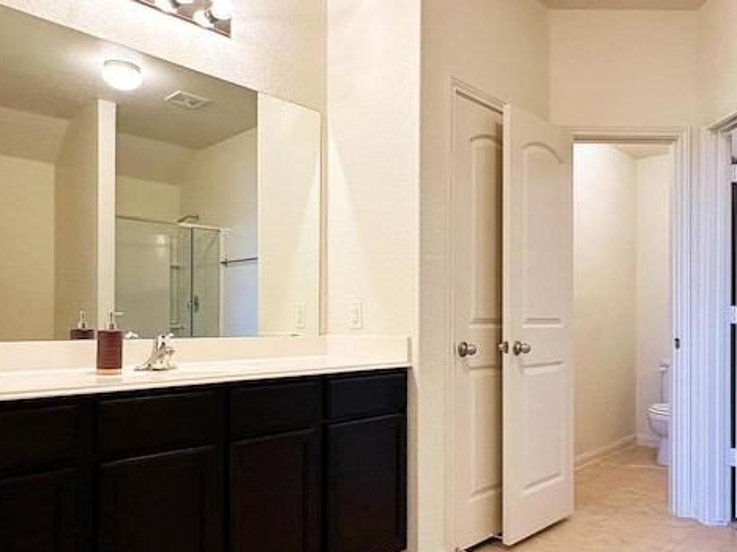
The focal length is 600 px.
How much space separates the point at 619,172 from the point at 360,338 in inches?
124

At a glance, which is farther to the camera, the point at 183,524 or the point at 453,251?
the point at 453,251

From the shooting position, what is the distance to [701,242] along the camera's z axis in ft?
9.99

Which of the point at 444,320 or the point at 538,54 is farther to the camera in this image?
the point at 538,54

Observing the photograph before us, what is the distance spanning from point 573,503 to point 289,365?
184 centimetres

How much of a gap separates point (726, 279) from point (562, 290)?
86cm

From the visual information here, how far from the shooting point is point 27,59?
6.94ft

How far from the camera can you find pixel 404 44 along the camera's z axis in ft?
8.37

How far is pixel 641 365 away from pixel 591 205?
4.74 ft

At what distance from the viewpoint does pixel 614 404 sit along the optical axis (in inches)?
179

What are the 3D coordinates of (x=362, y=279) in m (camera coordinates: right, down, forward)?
(-0.02, 0.02, 2.67)

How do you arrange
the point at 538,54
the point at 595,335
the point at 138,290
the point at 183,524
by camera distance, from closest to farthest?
1. the point at 183,524
2. the point at 138,290
3. the point at 538,54
4. the point at 595,335

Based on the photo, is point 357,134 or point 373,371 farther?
point 357,134

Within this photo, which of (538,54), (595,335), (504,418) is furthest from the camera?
(595,335)

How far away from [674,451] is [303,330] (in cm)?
206

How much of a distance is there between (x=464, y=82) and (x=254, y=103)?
92 cm

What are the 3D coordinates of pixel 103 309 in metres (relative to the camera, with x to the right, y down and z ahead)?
(-0.92, 0.12, 2.18)

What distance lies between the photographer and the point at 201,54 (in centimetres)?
248

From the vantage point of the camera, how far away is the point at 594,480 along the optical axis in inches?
148

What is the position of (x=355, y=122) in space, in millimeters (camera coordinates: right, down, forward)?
(-51, -684, 2760)

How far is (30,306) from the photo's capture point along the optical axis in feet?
6.66

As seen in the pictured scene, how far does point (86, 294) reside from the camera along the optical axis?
2.15 m

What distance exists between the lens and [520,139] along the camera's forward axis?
279cm
